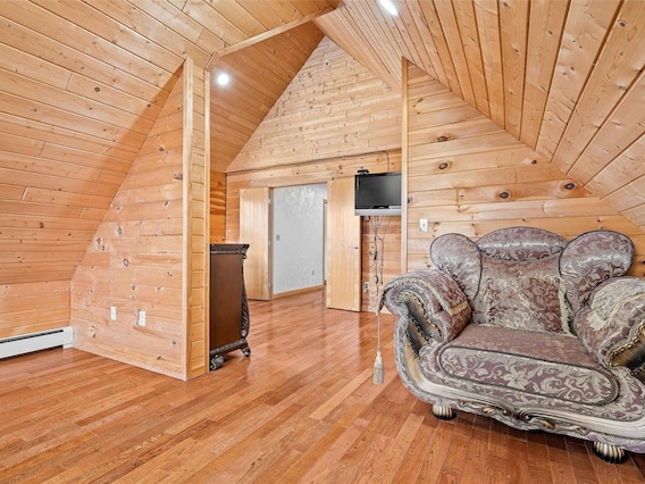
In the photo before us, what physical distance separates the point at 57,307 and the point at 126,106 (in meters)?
2.04

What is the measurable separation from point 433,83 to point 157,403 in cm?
306

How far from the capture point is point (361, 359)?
293cm

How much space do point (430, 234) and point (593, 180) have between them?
1117 millimetres

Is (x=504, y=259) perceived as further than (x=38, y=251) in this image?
No

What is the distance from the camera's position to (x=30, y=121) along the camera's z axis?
213 centimetres

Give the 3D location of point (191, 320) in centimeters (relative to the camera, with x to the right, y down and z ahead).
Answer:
(-91, 55, 248)

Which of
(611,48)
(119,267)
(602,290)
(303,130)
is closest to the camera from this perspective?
(611,48)

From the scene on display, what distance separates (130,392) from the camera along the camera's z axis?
2260 mm

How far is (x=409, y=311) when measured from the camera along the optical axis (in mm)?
1911

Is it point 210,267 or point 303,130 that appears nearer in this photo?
point 210,267

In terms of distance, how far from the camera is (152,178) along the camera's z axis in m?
2.68

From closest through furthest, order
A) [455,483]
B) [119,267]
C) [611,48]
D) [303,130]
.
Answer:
1. [611,48]
2. [455,483]
3. [119,267]
4. [303,130]

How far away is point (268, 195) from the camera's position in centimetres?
576

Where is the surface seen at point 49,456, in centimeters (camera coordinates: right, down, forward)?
(-121, 95, 159)

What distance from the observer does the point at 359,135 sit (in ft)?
15.9

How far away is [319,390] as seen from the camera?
7.61 ft

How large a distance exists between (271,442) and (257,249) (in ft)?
14.4

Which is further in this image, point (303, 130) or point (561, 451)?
point (303, 130)

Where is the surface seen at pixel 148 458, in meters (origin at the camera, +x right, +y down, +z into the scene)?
(-0.76, 0.95, 1.57)

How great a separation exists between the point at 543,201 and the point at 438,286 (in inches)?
48.3

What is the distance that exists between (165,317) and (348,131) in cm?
346

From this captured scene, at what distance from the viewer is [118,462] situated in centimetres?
153
